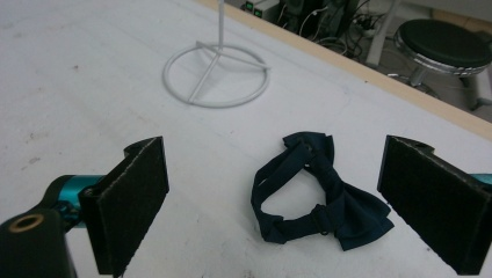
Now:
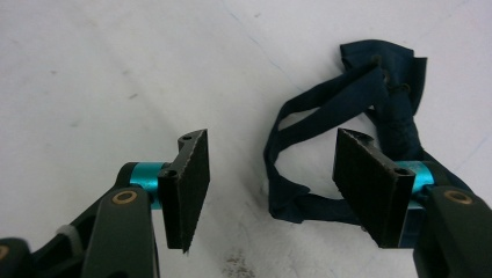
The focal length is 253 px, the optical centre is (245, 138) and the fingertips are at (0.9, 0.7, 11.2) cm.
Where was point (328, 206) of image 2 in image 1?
[298, 226]
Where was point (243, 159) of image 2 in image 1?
[239, 213]
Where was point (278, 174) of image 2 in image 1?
[262, 213]
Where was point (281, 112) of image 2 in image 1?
[255, 178]
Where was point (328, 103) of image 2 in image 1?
[280, 167]
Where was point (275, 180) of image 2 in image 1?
[261, 217]
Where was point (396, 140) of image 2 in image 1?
[327, 179]
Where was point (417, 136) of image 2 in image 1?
[337, 175]
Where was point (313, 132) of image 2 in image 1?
[277, 186]
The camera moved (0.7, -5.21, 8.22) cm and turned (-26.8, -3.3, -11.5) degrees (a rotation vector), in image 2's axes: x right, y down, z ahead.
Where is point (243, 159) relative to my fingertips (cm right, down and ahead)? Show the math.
Same point in image 1: (239, 213)
Lens distortion: small
Corrected for the turn = (239, 213) rotated by (26.8, 3.3, 11.5) degrees = (251, 92)
Parallax in y = 92 - 159 = -67 px
Pixels from centre = 92 - 138 = -46 px
Depth = (focal length * move down - pixels from centre * move ahead) / parallax = (253 * (-5.21) - (-46) * 8.22) / (-67) = (-1318.13 - (-378.12)) / (-67) = -940.01 / (-67) = 14.0 cm
Right of the camera = (x - centre x) * depth / focal length = (243 - 245) * 14.0 / 253 = -0.1 cm
Down from the camera = (y - centre y) * depth / focal length = (159 - 138) * 14.0 / 253 = 1.2 cm
Offset = (right, down, depth) - fingertips = (-0.1, 1.2, 14.0) - (0.9, 0.7, 11.2) = (-1.0, 0.5, 2.8) cm
Between the fingers? no
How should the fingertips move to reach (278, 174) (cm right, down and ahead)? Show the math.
Same point in image 1: (262, 213)
Lens distortion: small
Corrected for the turn = (262, 213) rotated by (26.8, 3.3, 11.5) degrees = (273, 96)
Parallax in y = 96 - 174 = -78 px
Pixels from centre = 96 - 138 = -42 px
Depth = (focal length * move down - pixels from centre * move ahead) / parallax = (253 * (-5.21) - (-42) * 8.22) / (-78) = (-1318.13 - (-345.24)) / (-78) = -972.89 / (-78) = 12.5 cm
Right of the camera = (x - centre x) * depth / focal length = (278 - 245) * 12.5 / 253 = 1.6 cm
Down from the camera = (y - centre y) * depth / focal length = (174 - 138) * 12.5 / 253 = 1.8 cm
Offset = (right, down, depth) - fingertips = (1.6, 1.8, 12.5) - (0.9, 0.7, 11.2) = (0.7, 1.1, 1.3) cm
Between the fingers? maybe
